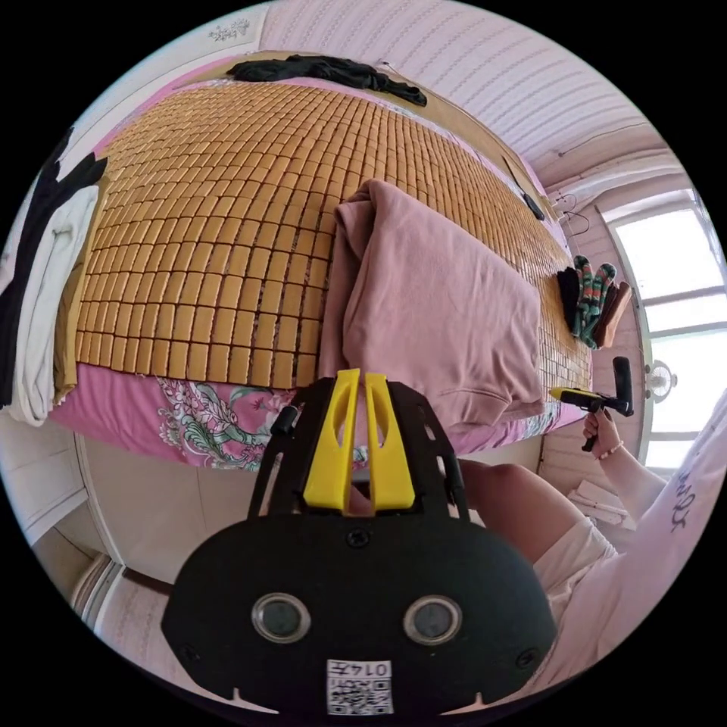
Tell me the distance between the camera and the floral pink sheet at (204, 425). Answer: It's 0.166 metres away.
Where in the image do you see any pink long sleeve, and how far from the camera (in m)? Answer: (438, 310), 0.225 metres
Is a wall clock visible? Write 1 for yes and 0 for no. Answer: 0
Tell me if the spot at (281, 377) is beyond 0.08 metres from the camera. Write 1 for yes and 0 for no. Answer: 1
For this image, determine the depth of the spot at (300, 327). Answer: 0.204 metres from the camera.
